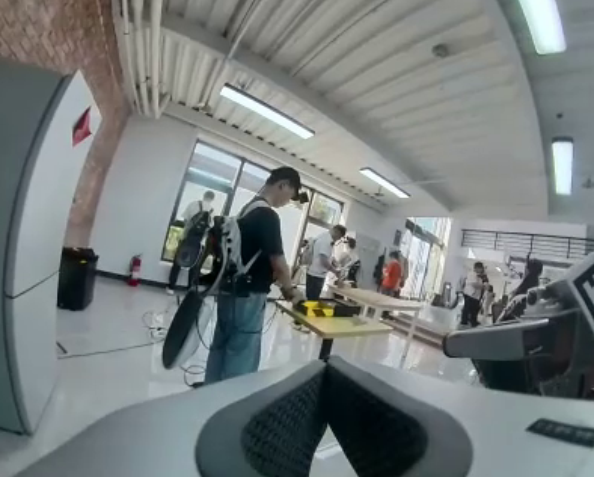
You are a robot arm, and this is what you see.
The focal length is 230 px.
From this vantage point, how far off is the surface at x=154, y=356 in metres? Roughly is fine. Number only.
1.5
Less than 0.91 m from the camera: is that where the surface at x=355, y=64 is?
no
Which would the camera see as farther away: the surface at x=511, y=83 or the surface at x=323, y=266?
surface at x=323, y=266
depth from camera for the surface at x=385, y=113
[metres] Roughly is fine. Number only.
2.3
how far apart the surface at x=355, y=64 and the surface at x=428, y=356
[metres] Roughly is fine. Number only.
3.8
